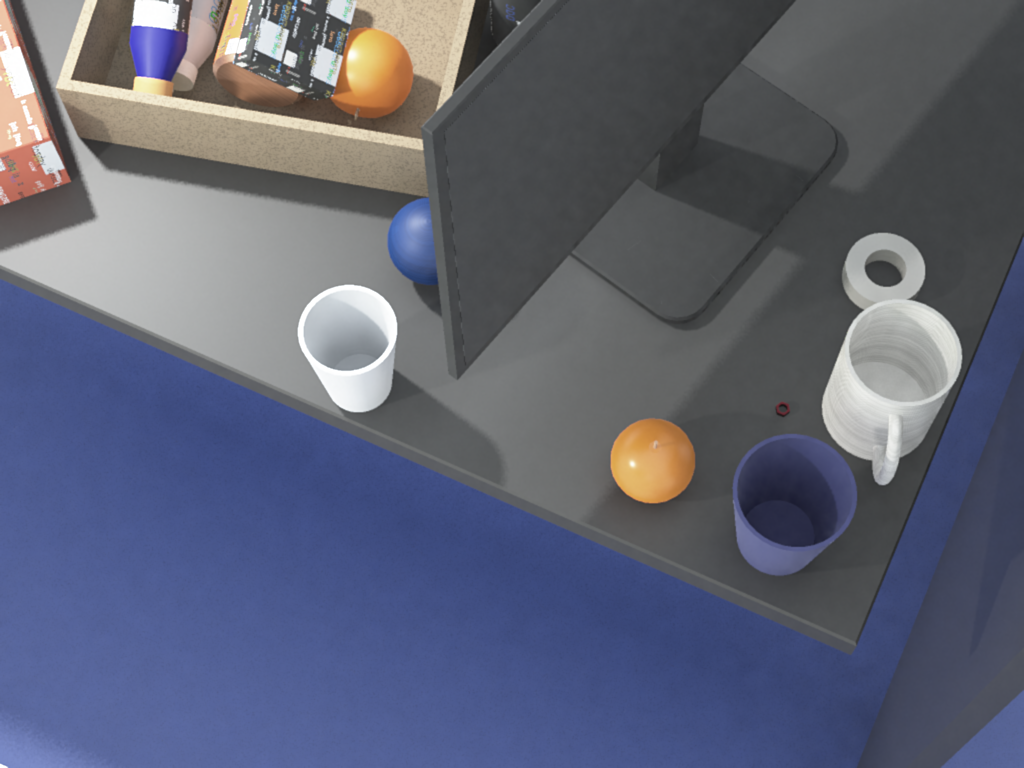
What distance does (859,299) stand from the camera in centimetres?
142.1

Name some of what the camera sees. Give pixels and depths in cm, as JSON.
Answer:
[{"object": "mug", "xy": [895, 369], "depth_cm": 140.6}, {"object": "cup", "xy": [351, 344], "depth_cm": 140.2}]

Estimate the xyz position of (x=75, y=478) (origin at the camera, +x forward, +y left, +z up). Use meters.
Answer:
(2.135, 0.502, -0.109)

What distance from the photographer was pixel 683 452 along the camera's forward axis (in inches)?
52.51

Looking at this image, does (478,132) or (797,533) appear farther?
(797,533)

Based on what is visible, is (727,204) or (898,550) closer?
(727,204)

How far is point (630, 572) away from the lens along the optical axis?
6.839 ft

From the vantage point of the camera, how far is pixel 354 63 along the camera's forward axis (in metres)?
1.44

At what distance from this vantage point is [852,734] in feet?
6.60

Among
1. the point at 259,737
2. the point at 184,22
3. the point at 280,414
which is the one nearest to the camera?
the point at 184,22

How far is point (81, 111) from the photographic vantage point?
145.4cm

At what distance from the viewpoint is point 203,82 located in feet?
4.96

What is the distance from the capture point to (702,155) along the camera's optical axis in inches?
57.93

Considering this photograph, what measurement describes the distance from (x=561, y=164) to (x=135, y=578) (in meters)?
1.07

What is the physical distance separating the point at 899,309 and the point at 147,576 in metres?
1.06

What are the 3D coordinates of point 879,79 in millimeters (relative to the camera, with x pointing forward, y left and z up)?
(1508, -298, 247)

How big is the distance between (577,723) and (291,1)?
0.93 m

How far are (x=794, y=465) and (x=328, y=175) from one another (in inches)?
17.28
